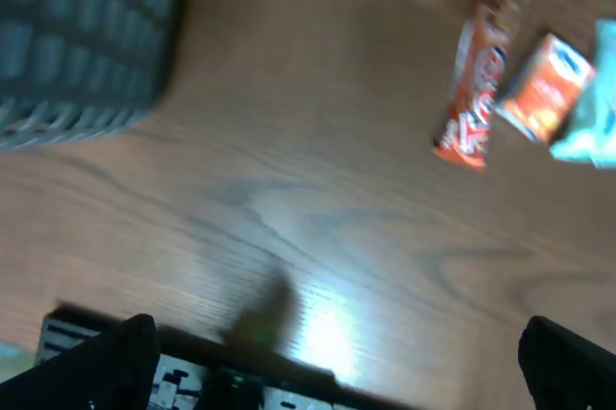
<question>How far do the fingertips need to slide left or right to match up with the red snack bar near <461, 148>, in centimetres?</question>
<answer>11.1 right</answer>
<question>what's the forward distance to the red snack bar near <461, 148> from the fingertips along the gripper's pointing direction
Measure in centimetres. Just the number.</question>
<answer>25.0</answer>
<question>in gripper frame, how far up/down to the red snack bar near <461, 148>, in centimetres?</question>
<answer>2.8 down</answer>
